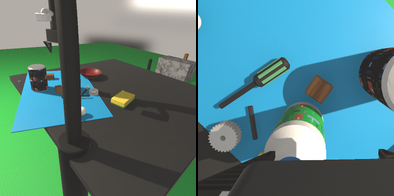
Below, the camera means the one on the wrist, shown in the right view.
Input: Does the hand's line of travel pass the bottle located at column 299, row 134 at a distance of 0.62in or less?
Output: No
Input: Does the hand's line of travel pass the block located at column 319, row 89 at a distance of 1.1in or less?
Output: Yes
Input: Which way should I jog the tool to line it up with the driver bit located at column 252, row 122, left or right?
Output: Pretty sure it's left.
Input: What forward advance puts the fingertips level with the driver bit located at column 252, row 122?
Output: 16.2cm along the approach axis.
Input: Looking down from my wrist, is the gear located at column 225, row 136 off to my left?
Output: Yes
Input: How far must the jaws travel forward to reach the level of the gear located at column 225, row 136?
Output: About 15.1cm.
